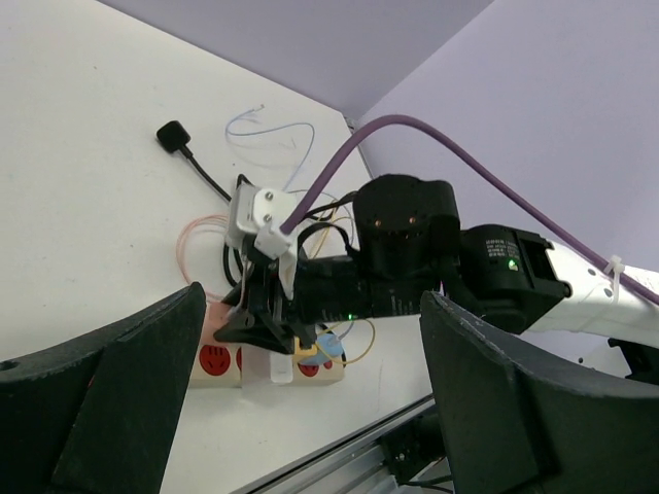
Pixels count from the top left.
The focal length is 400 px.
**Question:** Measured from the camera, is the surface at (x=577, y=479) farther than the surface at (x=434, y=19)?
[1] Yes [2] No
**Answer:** [2] No

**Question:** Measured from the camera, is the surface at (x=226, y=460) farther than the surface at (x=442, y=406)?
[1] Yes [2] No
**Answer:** [1] Yes

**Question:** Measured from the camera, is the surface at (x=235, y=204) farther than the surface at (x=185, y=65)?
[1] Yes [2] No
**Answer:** [2] No

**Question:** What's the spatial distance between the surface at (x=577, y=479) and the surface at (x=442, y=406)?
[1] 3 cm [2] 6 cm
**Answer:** [2] 6 cm

